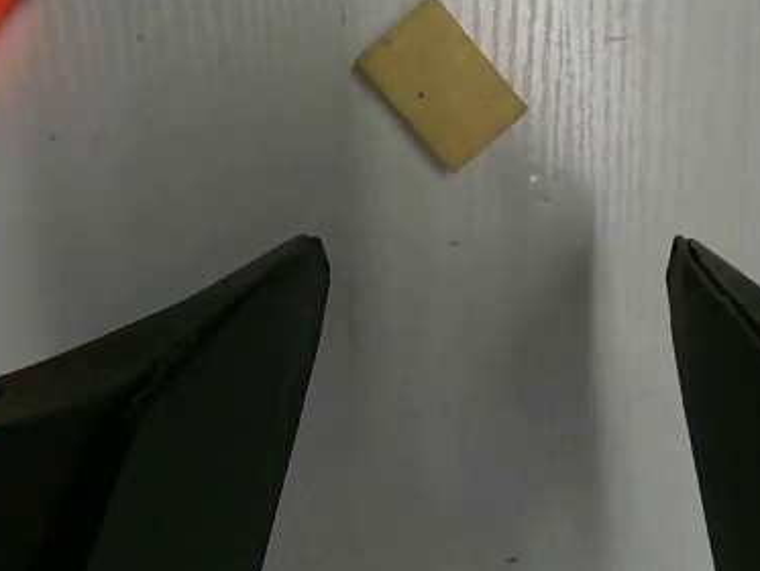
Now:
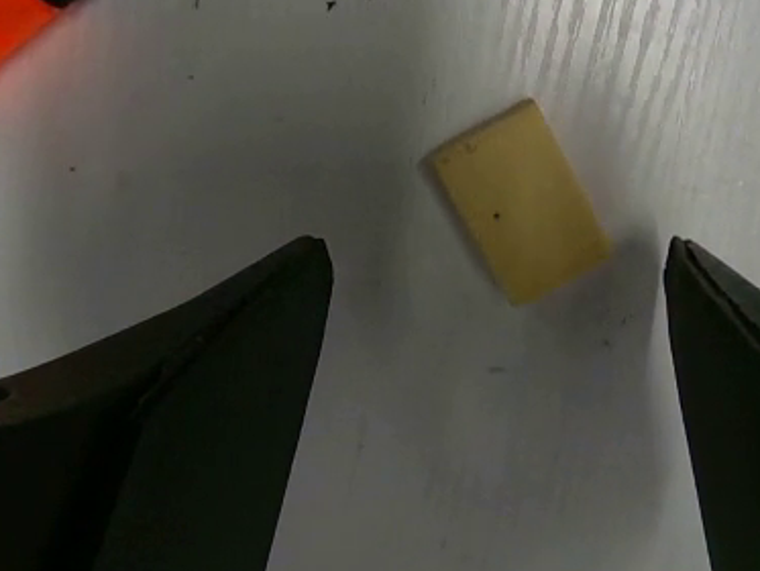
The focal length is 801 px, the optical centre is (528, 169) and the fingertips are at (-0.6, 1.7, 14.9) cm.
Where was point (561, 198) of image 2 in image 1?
[473, 71]
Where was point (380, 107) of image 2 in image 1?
[307, 32]
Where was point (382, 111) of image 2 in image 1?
[309, 35]
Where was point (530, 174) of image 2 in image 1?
[443, 56]
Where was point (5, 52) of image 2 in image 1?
out of view
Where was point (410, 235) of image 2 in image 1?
[357, 140]
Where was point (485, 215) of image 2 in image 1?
[411, 96]
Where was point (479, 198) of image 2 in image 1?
[403, 82]
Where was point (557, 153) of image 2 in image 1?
[463, 36]
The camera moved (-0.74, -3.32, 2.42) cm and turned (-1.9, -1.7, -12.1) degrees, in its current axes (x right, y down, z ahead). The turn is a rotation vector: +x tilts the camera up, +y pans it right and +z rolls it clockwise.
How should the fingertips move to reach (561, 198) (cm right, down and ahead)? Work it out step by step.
In image 1: (473, 71)
Lens distortion: small
With the camera's turn undone = (473, 71) rotated by (1.9, 1.7, 12.1) degrees = (521, 37)
Shift in y = 37 - 198 = -161 px
Pixels from centre = 37 - 169 = -132 px
Depth = (focal length * move down - pixels from centre * move ahead) / shift = (801 * (-3.32) - (-132) * 2.42) / (-161) = (-2659.32 - (-319.44)) / (-161) = -2339.88 / (-161) = 14.5 cm
Right of the camera = (x - centre x) * depth / focal length = (561 - 528) * 14.5 / 801 = 0.6 cm
Down from the camera = (y - centre y) * depth / focal length = (198 - 169) * 14.5 / 801 = 0.5 cm
Offset = (right, down, depth) - fingertips = (0.6, 0.5, 14.5) - (-0.6, 1.7, 14.9) = (1.2, -1.2, -0.4) cm
Between the fingers? maybe
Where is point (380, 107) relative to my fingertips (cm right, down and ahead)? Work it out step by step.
In image 1: (307, 32)
Lens distortion: small
With the camera's turn undone = (307, 32) rotated by (1.9, 1.7, 12.1) degrees = (367, -35)
Shift in y = -35 - 107 = -142 px
Pixels from centre = -35 - 169 = -204 px
Depth = (focal length * move down - pixels from centre * move ahead) / shift = (801 * (-3.32) - (-204) * 2.42) / (-142) = (-2659.32 - (-493.68)) / (-142) = -2165.64 / (-142) = 15.3 cm
Right of the camera = (x - centre x) * depth / focal length = (380 - 528) * 15.3 / 801 = -2.8 cm
Down from the camera = (y - centre y) * depth / focal length = (107 - 169) * 15.3 / 801 = -1.2 cm
Offset = (right, down, depth) - fingertips = (-2.8, -1.2, 15.3) - (-0.6, 1.7, 14.9) = (-2.2, -2.9, 0.4) cm
Between the fingers? no
